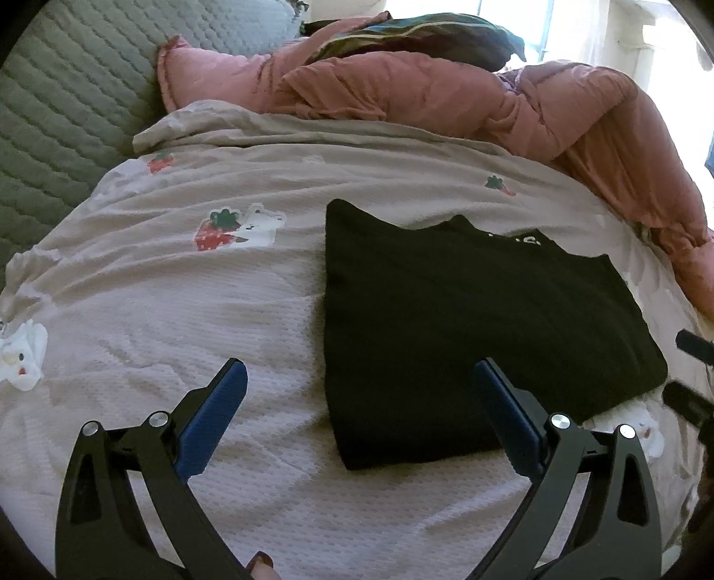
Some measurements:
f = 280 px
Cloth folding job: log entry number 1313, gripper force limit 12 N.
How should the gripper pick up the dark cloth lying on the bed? Pinch an edge and lift gently
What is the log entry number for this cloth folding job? 1313
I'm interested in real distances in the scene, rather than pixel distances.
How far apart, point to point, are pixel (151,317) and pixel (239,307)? About 3.1 in
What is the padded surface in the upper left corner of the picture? A grey-green quilted headboard or panel
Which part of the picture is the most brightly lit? The window area at the upper right
